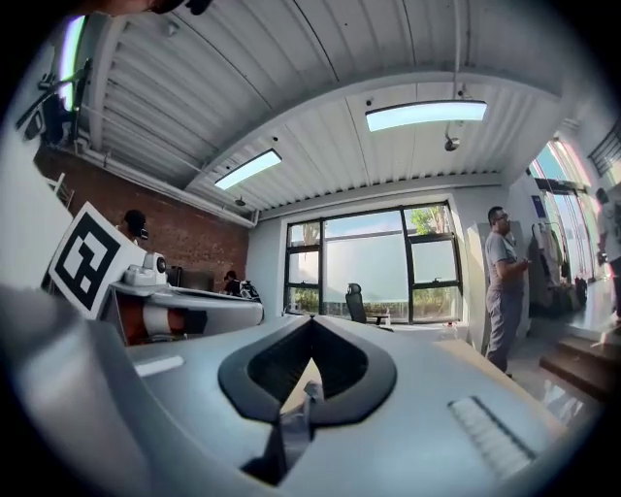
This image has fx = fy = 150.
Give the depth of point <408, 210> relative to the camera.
Estimated at 2.45 m.

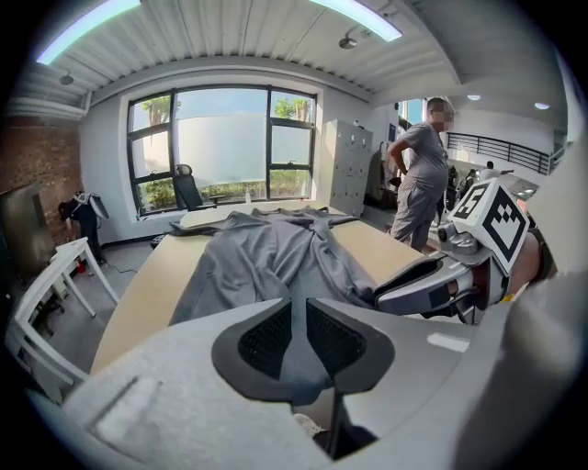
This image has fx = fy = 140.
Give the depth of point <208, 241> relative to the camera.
Estimated at 0.48 m.

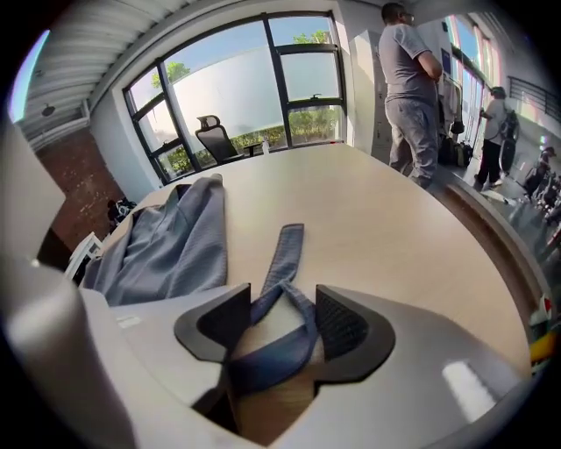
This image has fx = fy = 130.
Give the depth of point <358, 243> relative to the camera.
Estimated at 0.13 m.

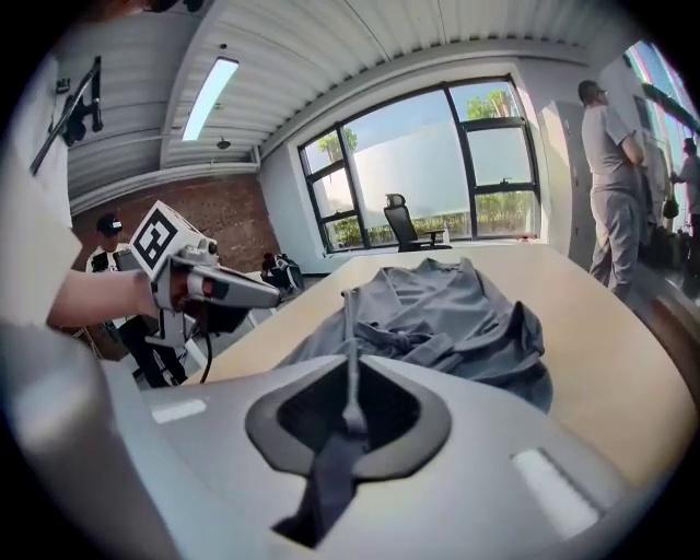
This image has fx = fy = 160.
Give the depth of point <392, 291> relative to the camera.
Estimated at 0.45 m.

